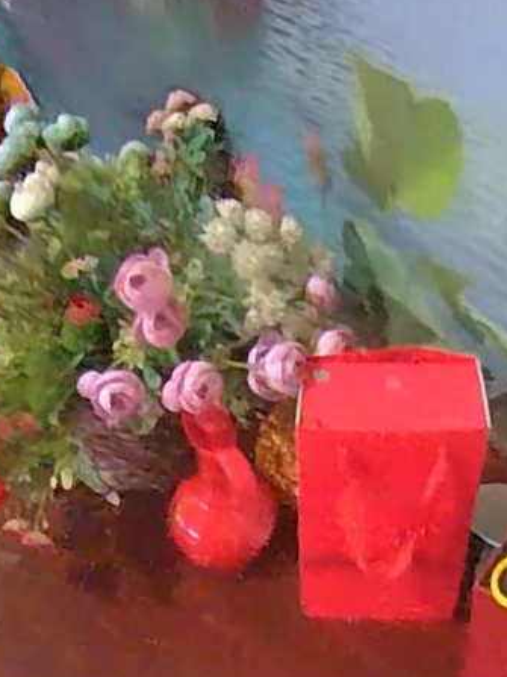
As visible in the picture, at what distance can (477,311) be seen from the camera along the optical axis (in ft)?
2.431

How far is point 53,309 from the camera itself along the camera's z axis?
0.881 m

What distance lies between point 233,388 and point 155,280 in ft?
0.545

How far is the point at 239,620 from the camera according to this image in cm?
88.9

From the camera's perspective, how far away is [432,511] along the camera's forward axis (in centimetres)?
69.6

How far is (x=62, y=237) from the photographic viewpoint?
867mm

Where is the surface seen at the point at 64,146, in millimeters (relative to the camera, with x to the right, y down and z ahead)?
(-210, -209, 984)

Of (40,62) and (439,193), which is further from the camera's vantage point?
(40,62)

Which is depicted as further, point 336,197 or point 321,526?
point 336,197

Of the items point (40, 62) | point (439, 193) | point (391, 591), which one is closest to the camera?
point (439, 193)

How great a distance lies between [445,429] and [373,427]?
57 mm

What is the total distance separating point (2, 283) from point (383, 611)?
50.0 centimetres

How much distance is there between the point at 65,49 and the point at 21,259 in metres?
0.348

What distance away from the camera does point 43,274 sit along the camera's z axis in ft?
2.879

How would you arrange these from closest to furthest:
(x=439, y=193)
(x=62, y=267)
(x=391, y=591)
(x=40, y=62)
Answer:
1. (x=439, y=193)
2. (x=391, y=591)
3. (x=62, y=267)
4. (x=40, y=62)

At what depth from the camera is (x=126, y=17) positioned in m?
0.968

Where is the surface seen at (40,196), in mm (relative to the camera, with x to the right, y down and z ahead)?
(-201, -131, 832)

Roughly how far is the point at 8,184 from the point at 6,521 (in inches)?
15.67

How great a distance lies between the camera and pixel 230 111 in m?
0.919

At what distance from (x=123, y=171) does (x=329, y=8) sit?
1.144 ft

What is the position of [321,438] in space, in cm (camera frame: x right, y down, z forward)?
(5.5, 8.2, 68.7)

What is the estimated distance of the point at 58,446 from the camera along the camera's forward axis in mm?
763

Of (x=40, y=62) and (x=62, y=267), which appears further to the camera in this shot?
(x=40, y=62)
